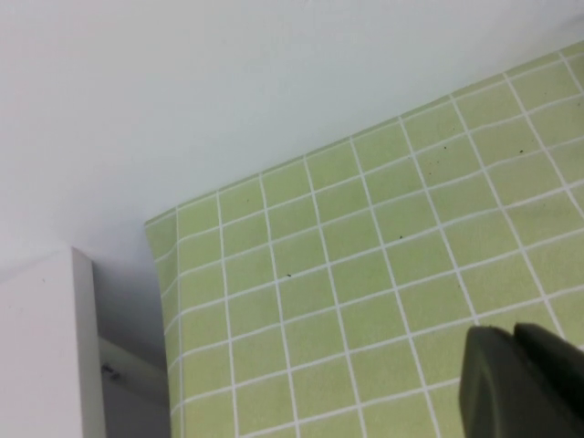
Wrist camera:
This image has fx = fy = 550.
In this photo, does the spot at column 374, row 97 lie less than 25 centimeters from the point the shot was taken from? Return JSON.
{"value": false}
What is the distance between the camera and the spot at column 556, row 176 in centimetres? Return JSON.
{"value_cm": 45}
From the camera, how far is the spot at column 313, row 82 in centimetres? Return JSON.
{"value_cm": 49}
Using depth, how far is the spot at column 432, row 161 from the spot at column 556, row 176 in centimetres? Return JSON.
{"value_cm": 10}
